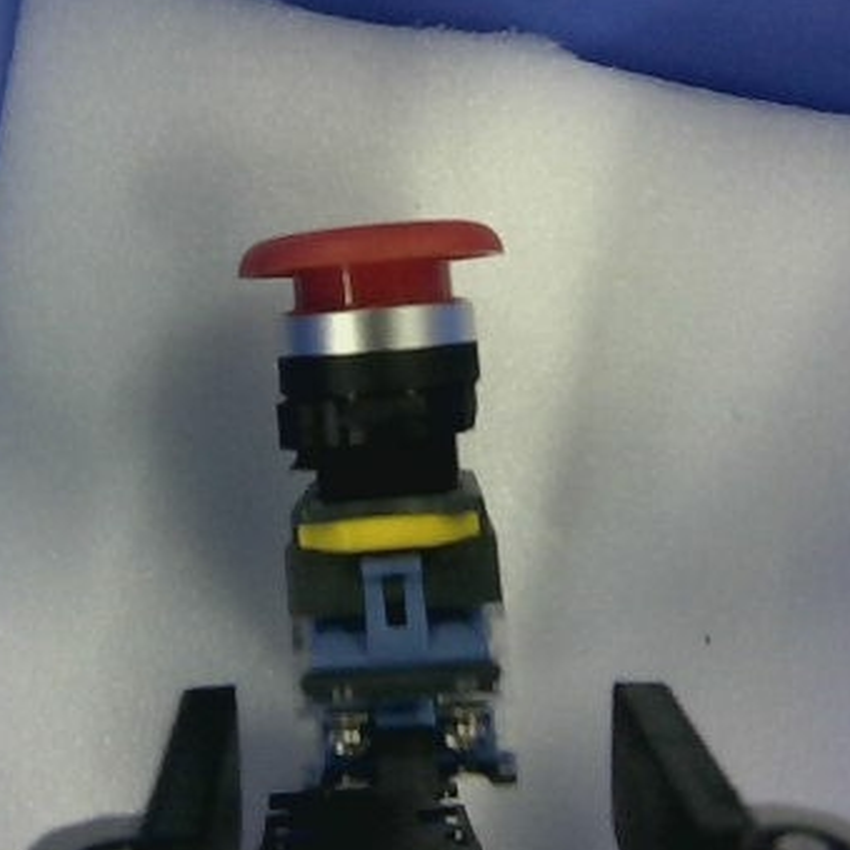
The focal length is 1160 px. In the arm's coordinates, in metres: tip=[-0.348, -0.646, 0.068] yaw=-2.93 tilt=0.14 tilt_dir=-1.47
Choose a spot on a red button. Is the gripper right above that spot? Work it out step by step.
Red button: at (371, 386)
Where the gripper would land: (419, 731)
Gap right in the picture ~ -0.007 m
Gap up in the picture ~ 0.050 m
Picture right, in the arm's axes = (cos(yaw), sin(yaw)) = (cos(-2.93), sin(-2.93)) = (-0.978, -0.210)
Picture up, in the arm's axes = (-sin(yaw), cos(yaw)) = (0.210, -0.978)
Move = gap right * picture right + gap up * picture up = -0.007 * (-0.978, -0.210) + 0.050 * (0.210, -0.978) = (0.017, -0.047) m
Goal = tip + move = (-0.348, -0.646) + (0.017, -0.047) = (-0.331, -0.693) m
Length of the move = sqrt(0.017**2 + (-0.047)**2) = 0.050 m
Lined up (within 0.02 m)? 0.050 >= 0.02, so no
